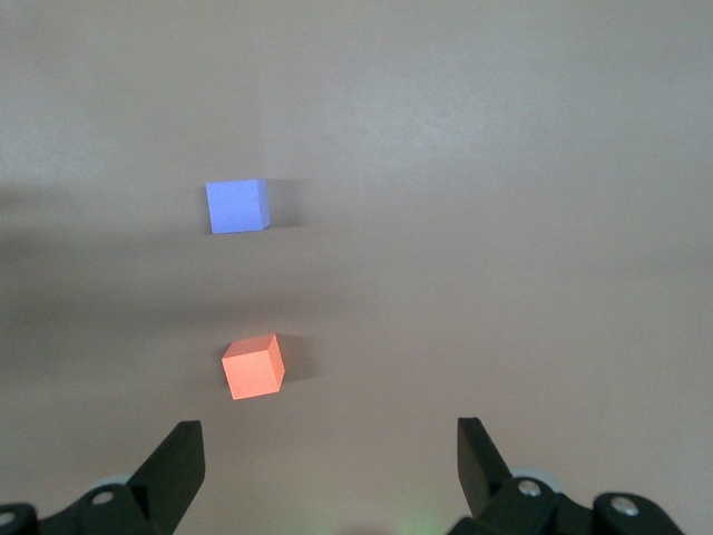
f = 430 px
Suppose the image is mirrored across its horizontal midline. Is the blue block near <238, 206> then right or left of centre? left
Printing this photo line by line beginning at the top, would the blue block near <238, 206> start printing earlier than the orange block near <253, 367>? yes
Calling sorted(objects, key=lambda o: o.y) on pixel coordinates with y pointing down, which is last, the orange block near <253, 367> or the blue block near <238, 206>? the orange block
